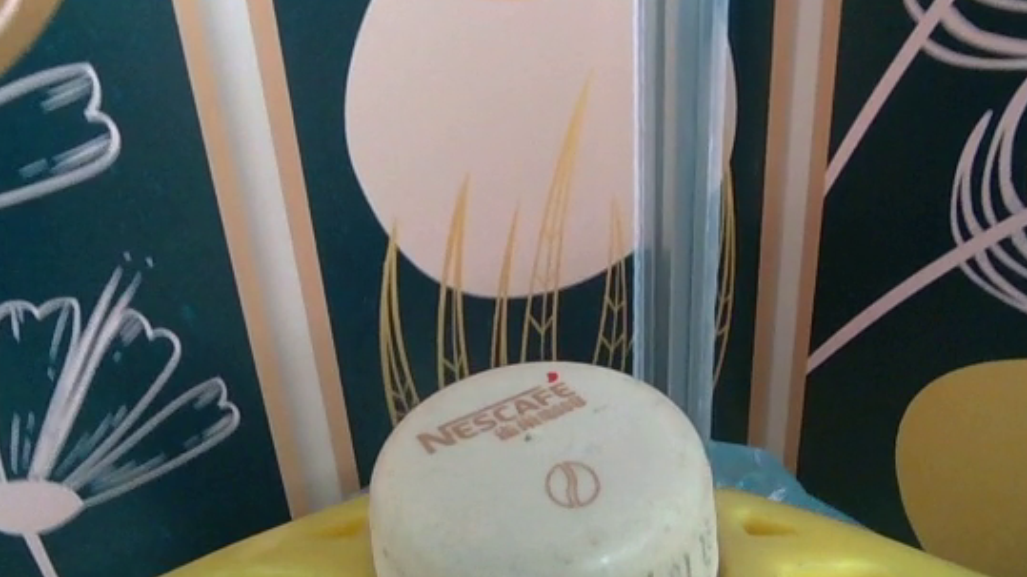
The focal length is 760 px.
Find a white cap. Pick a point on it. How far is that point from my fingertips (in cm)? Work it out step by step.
Where the fingertips would meet: at (553, 531), depth ≈ 9.3 cm
White cap: at (543, 497), depth ≈ 6.9 cm
Forward = object depth − fingertip depth = 6.9 − 9.3 = -2.4 cm
Right of the fingertips ≈ -0.1 cm
Down from the fingertips ≈ -1.2 cm
Straight-line distance = √(forward² + right² + down²) = √((-2.4)² + (-0.1)² + (-1.2)²) = 2.7 cm
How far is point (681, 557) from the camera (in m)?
0.069
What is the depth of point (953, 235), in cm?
35.7
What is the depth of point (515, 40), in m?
0.419
